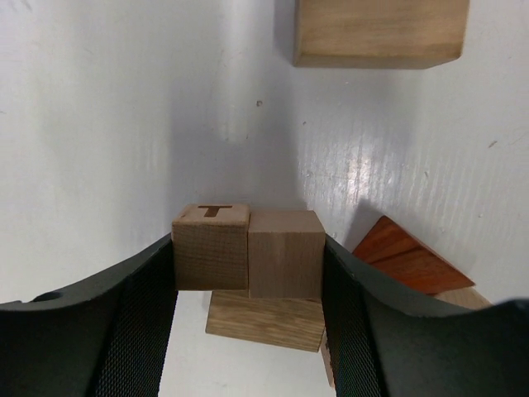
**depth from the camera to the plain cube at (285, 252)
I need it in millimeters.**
approx. 125 millimeters

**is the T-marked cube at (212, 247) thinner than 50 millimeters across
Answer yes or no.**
yes

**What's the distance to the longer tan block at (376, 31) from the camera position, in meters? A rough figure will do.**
approx. 0.11 meters

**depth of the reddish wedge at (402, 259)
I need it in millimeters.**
approx. 131 millimeters

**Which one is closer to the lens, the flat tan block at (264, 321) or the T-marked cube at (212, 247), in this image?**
the T-marked cube

